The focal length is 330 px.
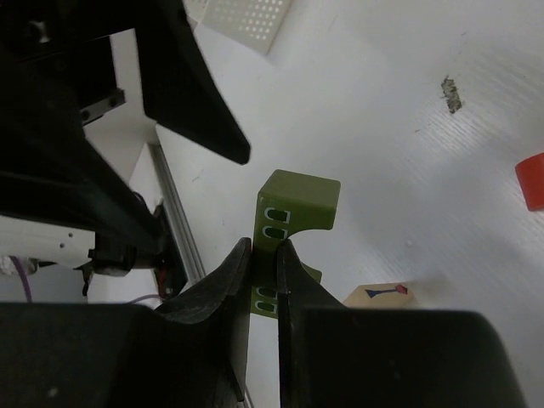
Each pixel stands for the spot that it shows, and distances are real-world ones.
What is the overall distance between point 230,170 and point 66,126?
14.87 inches

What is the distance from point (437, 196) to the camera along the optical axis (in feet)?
0.851

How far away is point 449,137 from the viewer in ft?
0.846

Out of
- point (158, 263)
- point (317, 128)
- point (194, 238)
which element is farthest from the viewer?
point (158, 263)

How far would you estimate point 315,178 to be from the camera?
0.145 m

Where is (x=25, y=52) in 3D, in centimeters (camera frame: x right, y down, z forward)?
(-10.6, -6.3, 13.8)

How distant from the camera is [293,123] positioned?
0.400 m

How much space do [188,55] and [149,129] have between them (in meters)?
0.660

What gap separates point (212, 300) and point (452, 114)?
9.93 inches

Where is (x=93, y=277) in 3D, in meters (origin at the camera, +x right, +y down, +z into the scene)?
(-0.574, 0.235, 1.024)

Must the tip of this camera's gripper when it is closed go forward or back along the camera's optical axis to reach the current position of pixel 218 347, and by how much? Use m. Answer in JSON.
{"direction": "back", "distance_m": 0.097}

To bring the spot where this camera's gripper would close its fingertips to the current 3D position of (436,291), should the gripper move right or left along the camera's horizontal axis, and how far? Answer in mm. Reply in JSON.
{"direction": "right", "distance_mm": 125}

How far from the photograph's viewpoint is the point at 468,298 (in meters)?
0.234

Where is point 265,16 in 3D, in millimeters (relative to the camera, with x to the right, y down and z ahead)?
(-18, -239, 428)

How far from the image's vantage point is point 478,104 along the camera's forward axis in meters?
0.245

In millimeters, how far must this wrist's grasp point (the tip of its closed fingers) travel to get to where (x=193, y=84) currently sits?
93

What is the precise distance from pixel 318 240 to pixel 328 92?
0.160 m

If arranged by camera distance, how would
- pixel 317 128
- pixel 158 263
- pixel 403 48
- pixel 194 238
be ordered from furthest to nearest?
pixel 158 263 > pixel 194 238 > pixel 317 128 > pixel 403 48

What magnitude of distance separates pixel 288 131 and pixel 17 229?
363 mm

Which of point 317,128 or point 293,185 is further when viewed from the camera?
point 317,128

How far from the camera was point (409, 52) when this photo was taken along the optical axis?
0.961ft

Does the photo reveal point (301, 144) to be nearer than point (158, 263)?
Yes

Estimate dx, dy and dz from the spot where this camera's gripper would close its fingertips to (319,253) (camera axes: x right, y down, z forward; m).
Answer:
(0.047, 0.035, 0.195)

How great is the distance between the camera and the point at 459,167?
0.818ft

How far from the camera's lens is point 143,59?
0.179 m

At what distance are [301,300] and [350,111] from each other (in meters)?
0.288

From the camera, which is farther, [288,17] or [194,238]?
[194,238]
